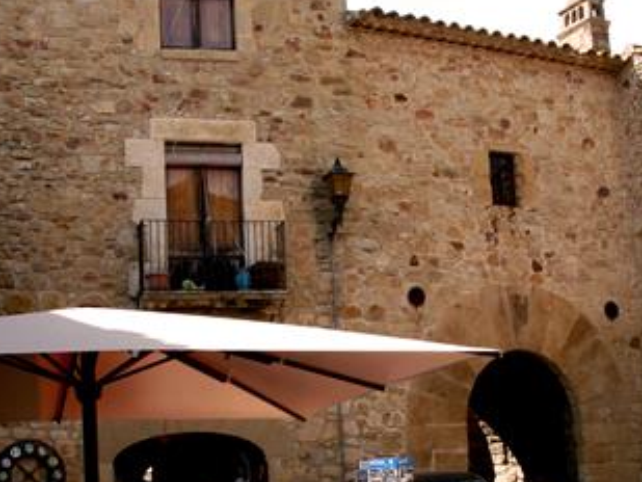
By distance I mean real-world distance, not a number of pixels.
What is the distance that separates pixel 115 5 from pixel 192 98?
1444 mm

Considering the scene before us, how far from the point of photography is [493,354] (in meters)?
7.44

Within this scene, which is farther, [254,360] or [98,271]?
[98,271]

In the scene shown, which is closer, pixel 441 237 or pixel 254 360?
pixel 254 360

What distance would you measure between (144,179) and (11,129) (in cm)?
162

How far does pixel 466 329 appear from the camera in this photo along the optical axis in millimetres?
16834

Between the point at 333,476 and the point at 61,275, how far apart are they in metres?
4.01

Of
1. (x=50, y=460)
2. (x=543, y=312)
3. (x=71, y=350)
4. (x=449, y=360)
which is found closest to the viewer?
(x=71, y=350)

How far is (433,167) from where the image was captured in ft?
55.8

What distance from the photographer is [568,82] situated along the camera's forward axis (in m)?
18.2

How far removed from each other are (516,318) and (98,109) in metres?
6.02

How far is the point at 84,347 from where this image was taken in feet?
22.0

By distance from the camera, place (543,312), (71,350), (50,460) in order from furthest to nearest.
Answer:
(543,312) → (50,460) → (71,350)

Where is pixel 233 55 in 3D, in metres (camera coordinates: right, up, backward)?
(-1.07, 2.30, -16.27)

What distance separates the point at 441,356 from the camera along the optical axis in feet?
25.2

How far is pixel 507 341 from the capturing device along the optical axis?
55.9 ft

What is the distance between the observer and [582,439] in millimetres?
17335

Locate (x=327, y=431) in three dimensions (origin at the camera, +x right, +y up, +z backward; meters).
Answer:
(0.07, -2.32, -15.72)

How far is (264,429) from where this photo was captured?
15481mm

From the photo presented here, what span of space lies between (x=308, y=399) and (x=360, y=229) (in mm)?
7170

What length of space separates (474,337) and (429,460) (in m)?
1.82

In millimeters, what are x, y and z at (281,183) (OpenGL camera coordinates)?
(-484, 703, -16142)

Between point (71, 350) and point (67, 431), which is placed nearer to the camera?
point (71, 350)
